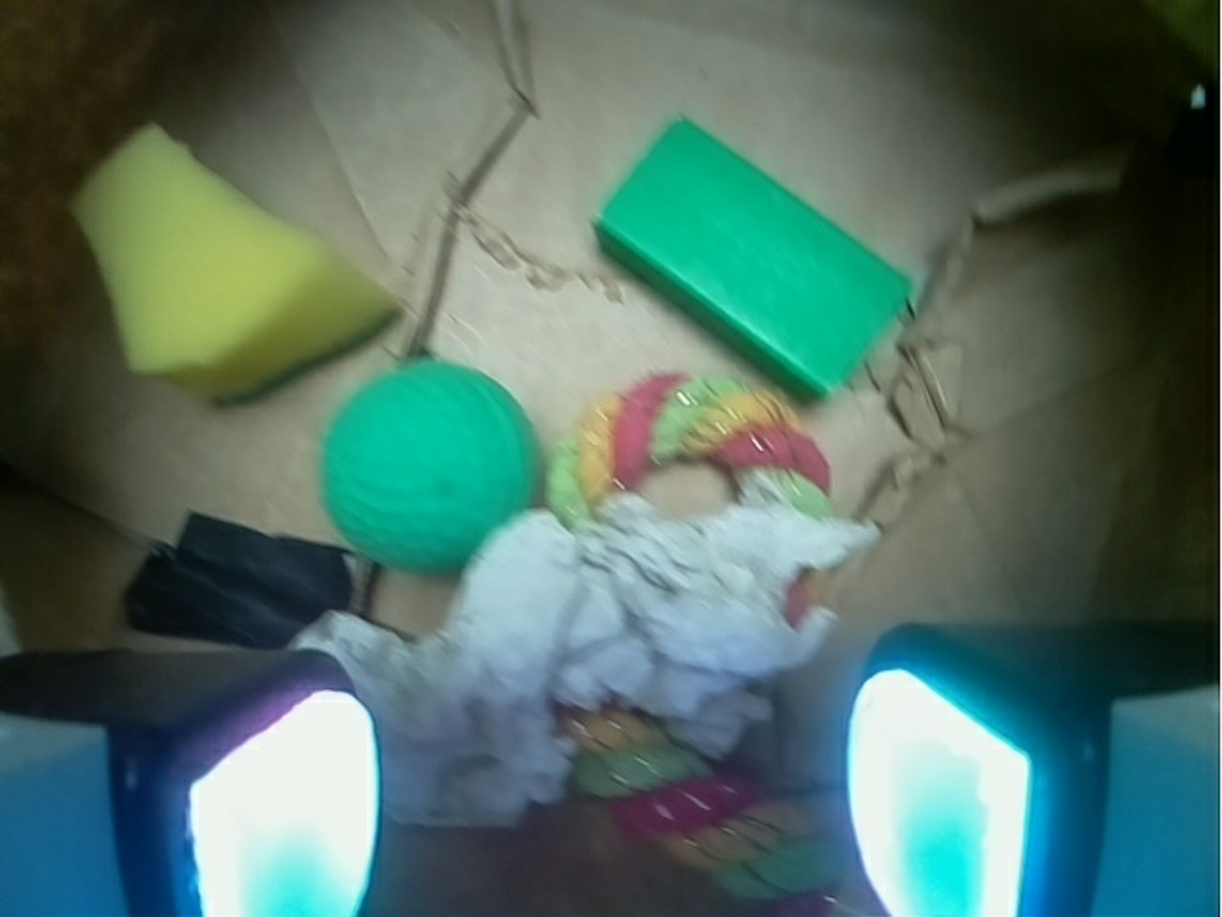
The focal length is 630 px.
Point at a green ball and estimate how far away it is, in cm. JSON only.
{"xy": [430, 457], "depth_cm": 10.6}
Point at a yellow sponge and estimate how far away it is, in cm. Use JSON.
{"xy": [231, 297], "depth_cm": 11.3}
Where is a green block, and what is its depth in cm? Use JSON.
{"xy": [757, 266], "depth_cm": 12.4}
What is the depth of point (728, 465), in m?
0.13
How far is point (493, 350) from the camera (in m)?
0.14
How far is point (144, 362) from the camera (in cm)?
11.4
